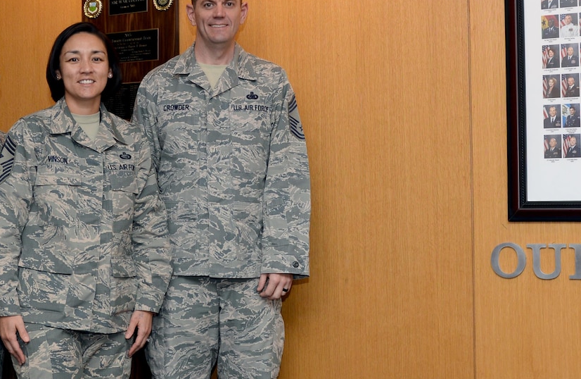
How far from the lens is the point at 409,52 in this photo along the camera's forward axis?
324 centimetres

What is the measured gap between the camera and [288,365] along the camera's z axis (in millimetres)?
3376

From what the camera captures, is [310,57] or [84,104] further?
[310,57]

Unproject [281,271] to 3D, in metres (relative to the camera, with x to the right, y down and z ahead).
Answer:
(-0.03, 0.27, 3.06)

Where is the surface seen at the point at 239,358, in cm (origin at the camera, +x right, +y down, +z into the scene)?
(-17, 56, 308)

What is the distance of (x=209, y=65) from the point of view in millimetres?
3204

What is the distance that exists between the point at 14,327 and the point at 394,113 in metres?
1.46

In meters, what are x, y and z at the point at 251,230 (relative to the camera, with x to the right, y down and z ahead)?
(-0.13, 0.14, 3.11)

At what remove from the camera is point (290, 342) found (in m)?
3.37

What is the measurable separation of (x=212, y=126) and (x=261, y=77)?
0.81 ft

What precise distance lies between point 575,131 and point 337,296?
3.25ft

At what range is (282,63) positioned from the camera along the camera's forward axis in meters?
3.44

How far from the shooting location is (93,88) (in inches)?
112

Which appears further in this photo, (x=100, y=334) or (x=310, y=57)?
(x=310, y=57)

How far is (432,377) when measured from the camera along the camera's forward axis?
3.16m

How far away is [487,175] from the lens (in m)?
3.11

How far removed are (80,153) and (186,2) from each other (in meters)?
1.02

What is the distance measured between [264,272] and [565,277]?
0.97m

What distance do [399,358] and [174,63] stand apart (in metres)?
1.29

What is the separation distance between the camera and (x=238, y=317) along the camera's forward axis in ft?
10.1
